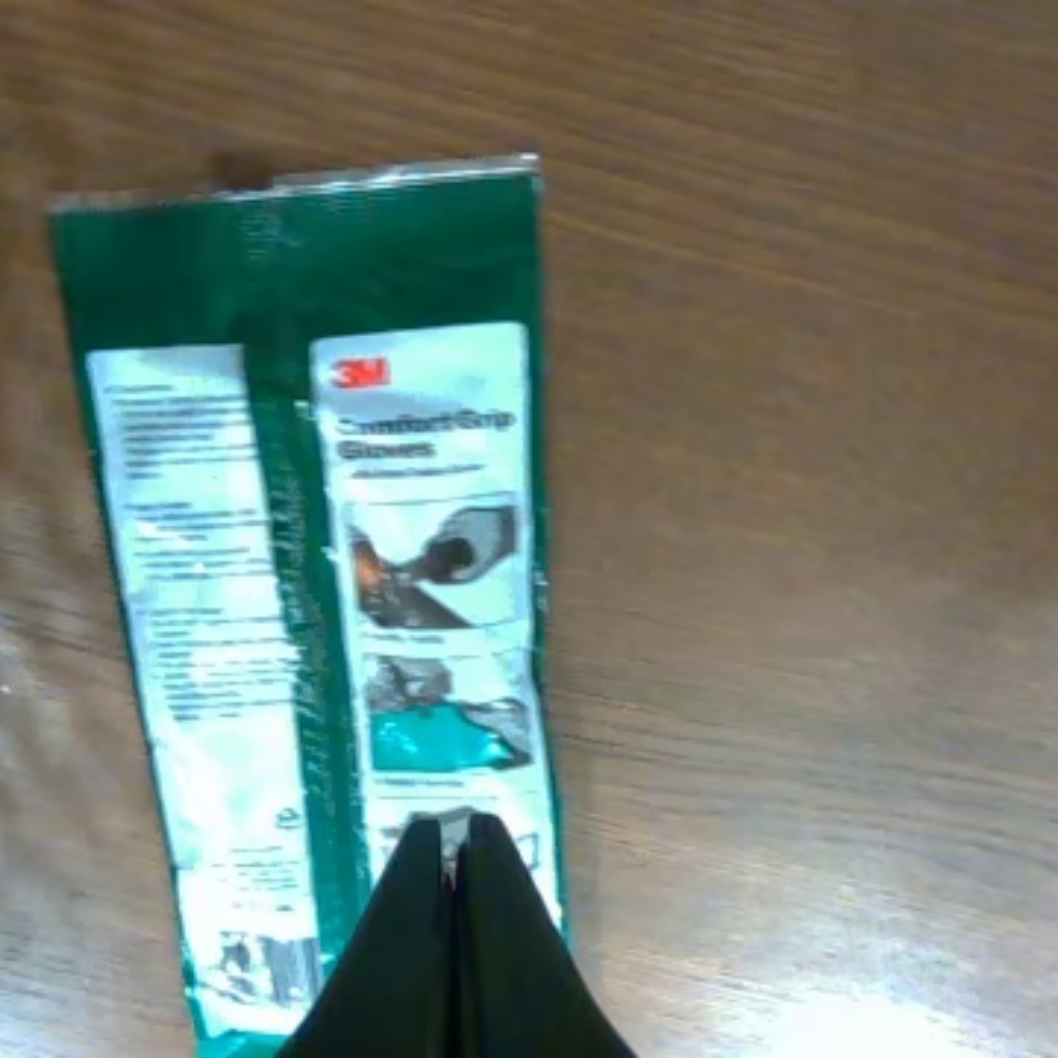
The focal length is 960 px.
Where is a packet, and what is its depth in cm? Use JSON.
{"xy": [307, 348], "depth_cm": 27.3}
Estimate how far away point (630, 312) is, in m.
0.274
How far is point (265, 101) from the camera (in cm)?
26.7
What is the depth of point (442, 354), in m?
0.272
